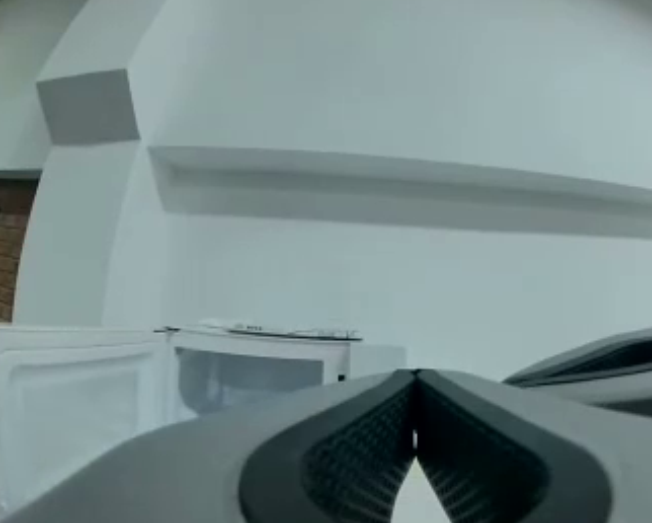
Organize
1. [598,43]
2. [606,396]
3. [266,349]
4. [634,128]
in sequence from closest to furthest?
1. [606,396]
2. [266,349]
3. [634,128]
4. [598,43]

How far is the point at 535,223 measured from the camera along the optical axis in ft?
2.829

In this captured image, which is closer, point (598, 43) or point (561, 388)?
point (561, 388)

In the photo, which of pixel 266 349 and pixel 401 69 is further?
pixel 401 69

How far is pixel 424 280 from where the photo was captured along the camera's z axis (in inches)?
34.60

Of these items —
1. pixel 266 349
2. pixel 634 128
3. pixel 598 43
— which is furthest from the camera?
pixel 598 43

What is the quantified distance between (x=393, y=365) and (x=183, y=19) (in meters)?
1.210

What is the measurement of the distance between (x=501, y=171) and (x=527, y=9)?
904 millimetres

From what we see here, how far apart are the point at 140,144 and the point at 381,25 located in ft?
2.850

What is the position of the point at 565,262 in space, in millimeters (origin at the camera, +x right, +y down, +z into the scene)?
(802, 23, 827)

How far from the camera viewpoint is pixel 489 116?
783mm

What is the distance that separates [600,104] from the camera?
29.89 inches

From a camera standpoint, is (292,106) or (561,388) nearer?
(561,388)

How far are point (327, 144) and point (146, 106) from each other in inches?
21.97

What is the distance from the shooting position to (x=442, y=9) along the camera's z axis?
0.882m

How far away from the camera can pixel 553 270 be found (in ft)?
2.722

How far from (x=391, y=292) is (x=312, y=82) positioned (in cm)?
68.0

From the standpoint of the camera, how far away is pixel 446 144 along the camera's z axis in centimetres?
77.8

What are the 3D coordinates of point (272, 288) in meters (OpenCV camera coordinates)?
(-0.157, 0.080, 0.926)

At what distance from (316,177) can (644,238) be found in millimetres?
1314

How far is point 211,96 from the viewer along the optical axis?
34.59 inches

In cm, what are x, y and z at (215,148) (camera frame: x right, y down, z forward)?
(-32.3, -30.7, 85.4)

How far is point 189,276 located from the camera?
961 millimetres
